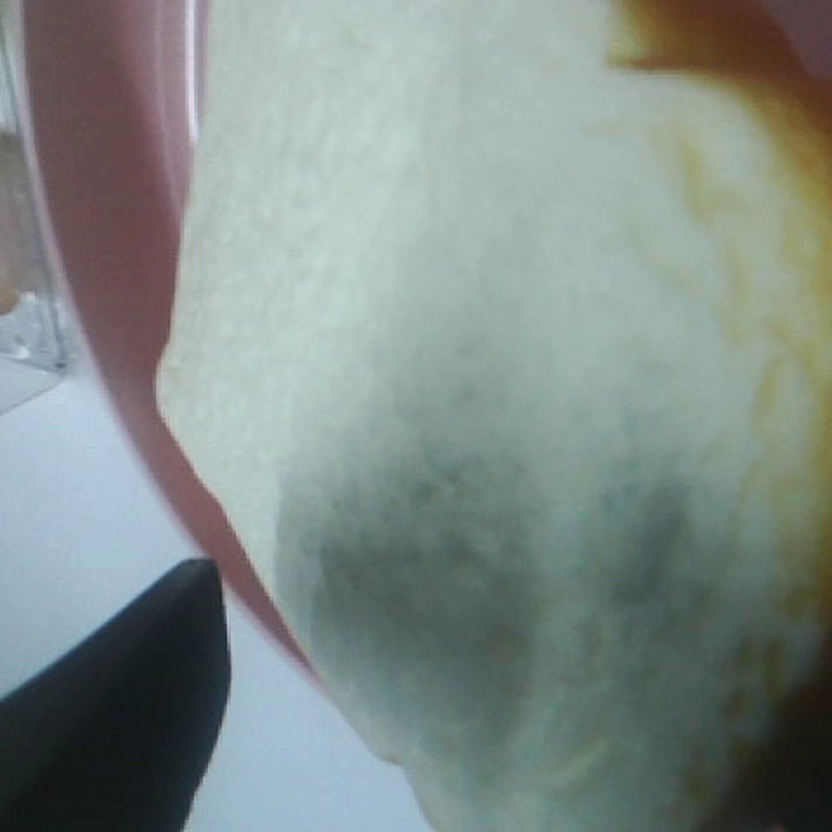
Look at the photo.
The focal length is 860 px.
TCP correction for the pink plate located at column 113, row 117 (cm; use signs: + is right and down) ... [-6.6, -6.0]
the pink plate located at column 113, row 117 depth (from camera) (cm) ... 17.0
